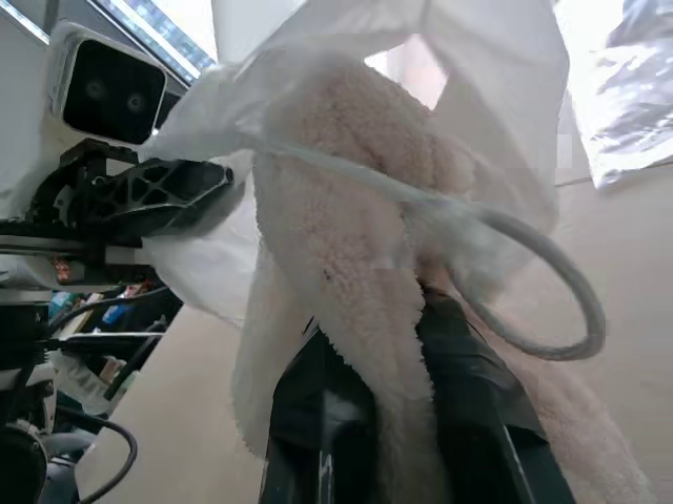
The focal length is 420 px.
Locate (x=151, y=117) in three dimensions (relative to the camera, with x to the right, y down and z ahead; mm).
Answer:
(-81, -61, 185)

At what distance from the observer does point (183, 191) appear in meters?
0.134

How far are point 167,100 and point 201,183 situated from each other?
0.094 meters

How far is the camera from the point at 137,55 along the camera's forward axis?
0.177 m

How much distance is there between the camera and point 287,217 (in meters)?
0.068

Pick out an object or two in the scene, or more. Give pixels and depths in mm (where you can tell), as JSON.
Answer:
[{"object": "towel", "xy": [346, 242], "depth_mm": 65}, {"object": "white drawstring cord", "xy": [554, 256]}]

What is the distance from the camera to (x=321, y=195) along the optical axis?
0.068m

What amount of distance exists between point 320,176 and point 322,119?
0.011 metres

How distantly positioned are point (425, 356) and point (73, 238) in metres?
0.151

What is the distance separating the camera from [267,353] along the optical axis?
88mm

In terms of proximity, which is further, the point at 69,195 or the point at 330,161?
the point at 69,195

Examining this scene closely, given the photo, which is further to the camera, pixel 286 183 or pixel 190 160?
pixel 190 160

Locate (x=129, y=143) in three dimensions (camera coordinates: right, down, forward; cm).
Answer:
(-9.1, -4.9, 18.5)

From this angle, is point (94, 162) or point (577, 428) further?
point (94, 162)

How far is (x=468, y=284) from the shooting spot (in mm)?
78

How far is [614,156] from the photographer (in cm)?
23.6

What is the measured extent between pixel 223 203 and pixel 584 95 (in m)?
0.254

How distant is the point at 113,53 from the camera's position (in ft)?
0.561
